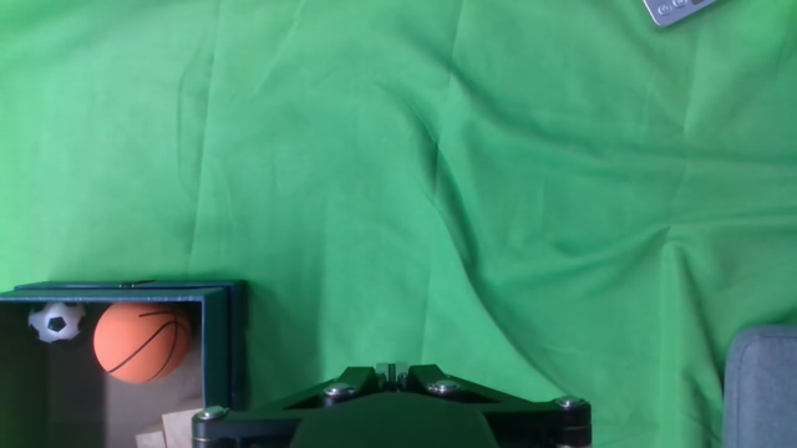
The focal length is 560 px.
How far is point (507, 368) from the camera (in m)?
0.422
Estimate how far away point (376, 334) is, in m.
0.424
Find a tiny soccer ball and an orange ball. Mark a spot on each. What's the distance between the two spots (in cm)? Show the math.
Tiny soccer ball: at (55, 322), depth ≈ 37.8 cm
Orange ball: at (142, 341), depth ≈ 35.4 cm
Difference in the image plane ≈ 6.9 cm
Depth difference = 37.8 - 35.4 = 2.4 cm
Straight-line distance = sqrt(difference in the image plane^2 + depth difference^2) = sqrt(6.9^2 + 2.4^2) = 7.3 cm
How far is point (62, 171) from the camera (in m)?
0.424
